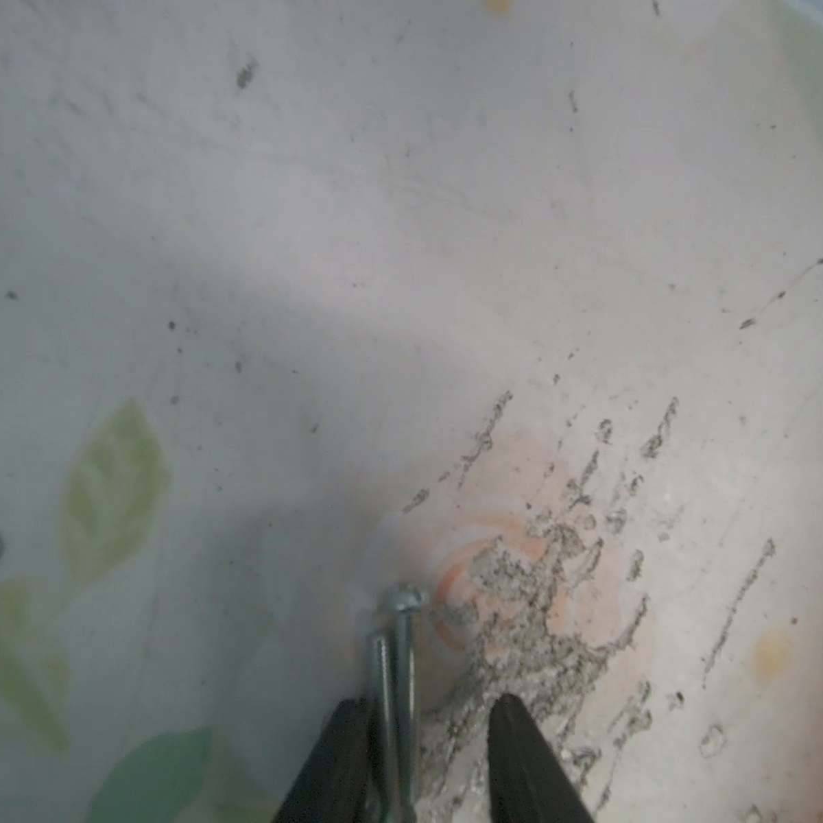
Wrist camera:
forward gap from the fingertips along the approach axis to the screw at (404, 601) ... 0.4 inches
